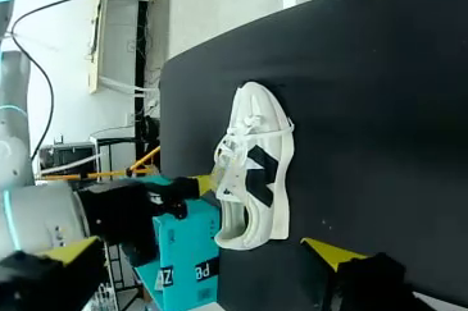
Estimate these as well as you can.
real length of the shoe @ (255, 149)	27 centimeters
distance from camera to the teal box	60 centimeters
the shoe @ (255, 149) width	12 centimeters
